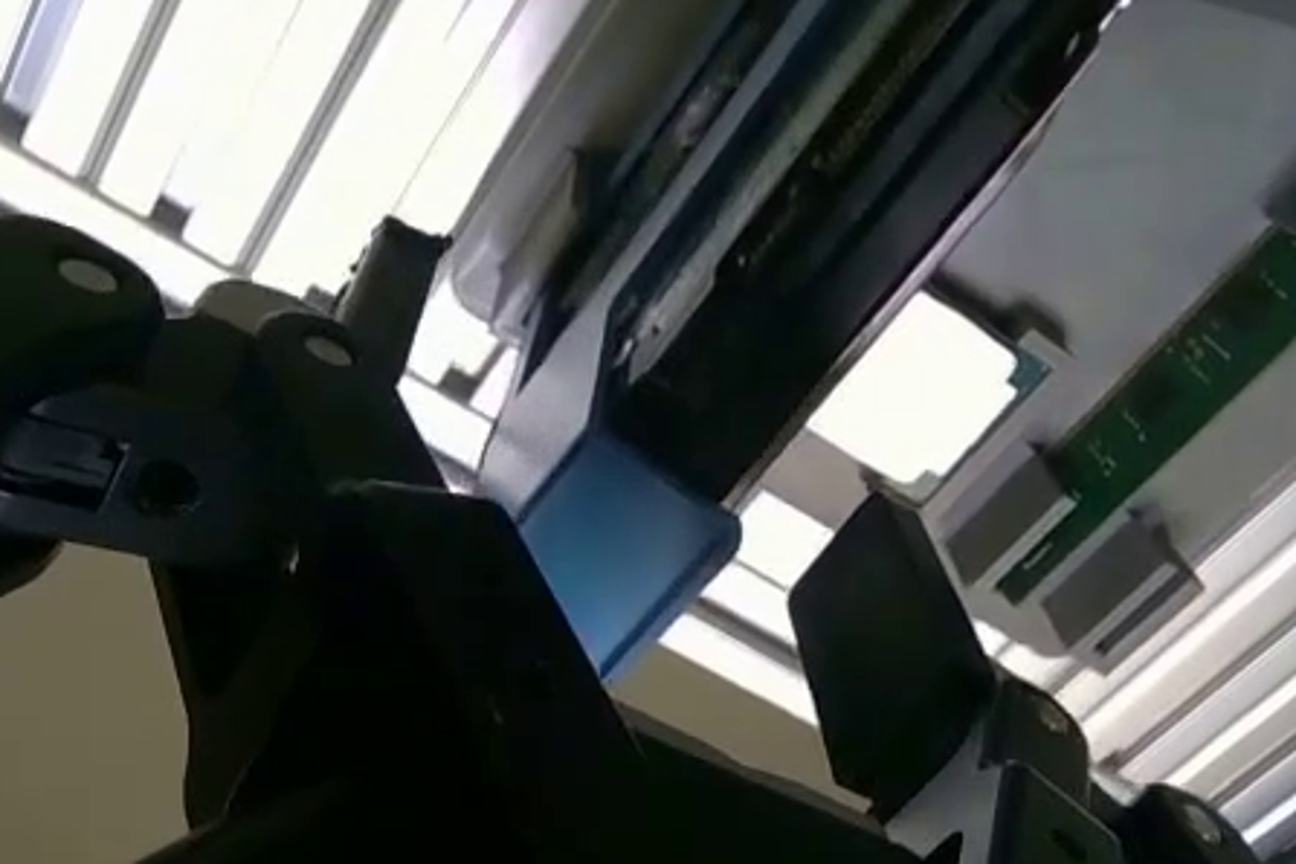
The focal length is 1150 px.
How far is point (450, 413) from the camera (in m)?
0.305
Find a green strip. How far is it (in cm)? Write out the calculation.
Pixel: (1285, 282)
Opposite edges: (1182, 323), (1242, 386)
Size in the image = sqrt((1242 - 1182)^2 + (386 - 323)^2) = 87 px
Physical size ≈ 2.1 cm
Distance from the camera = focal length * physical size / size in the image = 1150 * 2.1 / 87 = 27.8 cm
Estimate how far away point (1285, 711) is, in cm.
34.6
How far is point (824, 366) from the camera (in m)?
0.120
